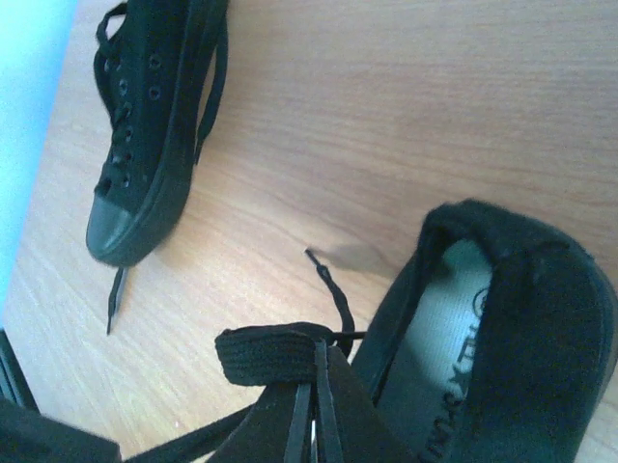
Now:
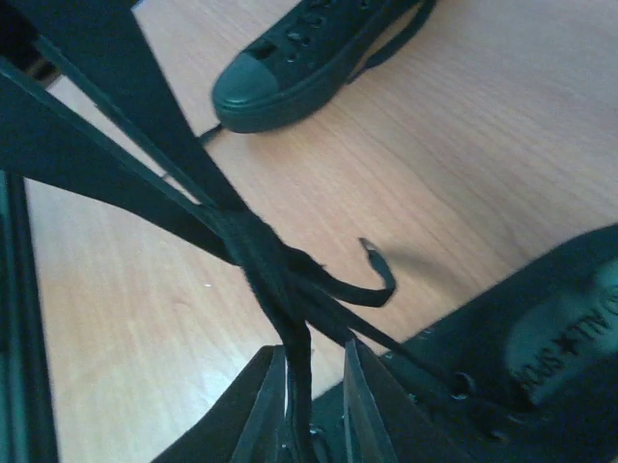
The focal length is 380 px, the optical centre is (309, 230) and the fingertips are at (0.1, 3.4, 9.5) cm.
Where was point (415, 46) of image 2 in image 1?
[229, 94]
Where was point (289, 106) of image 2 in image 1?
[150, 224]
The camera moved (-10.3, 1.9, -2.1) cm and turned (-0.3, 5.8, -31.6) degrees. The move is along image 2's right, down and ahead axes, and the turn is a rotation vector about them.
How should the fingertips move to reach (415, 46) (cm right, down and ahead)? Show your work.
Match in image 1: (229, 94)
Lens distortion: small
With the camera's turn undone = (229, 94) rotated by (0.3, -5.8, 31.6) degrees = (276, 57)
Shift in x = 276 - 415 = -139 px
Pixels from centre = 276 - 309 = -33 px
Depth = (focal length * move right - pixels from centre * move ahead) / shift = (380 * (-10.3) - (-33) * (-2.1)) / (-139) = (-3914 - 69.3) / (-139) = -3983.3 / (-139) = 28.7 cm
Right of the camera ≈ 8.1 cm
Down from the camera ≈ -14.0 cm
From the fingertips = (right, down, depth) - fingertips = (8.1, -14.0, 28.7) - (0.1, 3.4, 9.5) = (8.0, -17.4, 19.2) cm
Between the fingers? no
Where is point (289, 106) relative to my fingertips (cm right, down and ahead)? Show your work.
Match in image 1: (150, 224)
Lens distortion: small
With the camera's turn undone = (150, 224) rotated by (0.3, -5.8, 31.6) degrees = (134, 125)
Shift in x = 134 - 289 = -155 px
Pixels from centre = 134 - 309 = -175 px
Depth = (focal length * move right - pixels from centre * move ahead) / shift = (380 * (-10.3) - (-175) * (-2.1)) / (-155) = (-3914 - 367.5) / (-155) = -4281.5 / (-155) = 27.6 cm
Right of the camera = (x - centre x) * depth / focal length = (289 - 309) * 27.6 / 380 = -1.5 cm
Down from the camera = (y - centre y) * depth / focal length = (106 - 230) * 27.6 / 380 = -9.0 cm
From the fingertips = (right, down, depth) - fingertips = (-1.5, -9.0, 27.6) - (0.1, 3.4, 9.5) = (-1.6, -12.4, 18.1) cm
Between the fingers? no
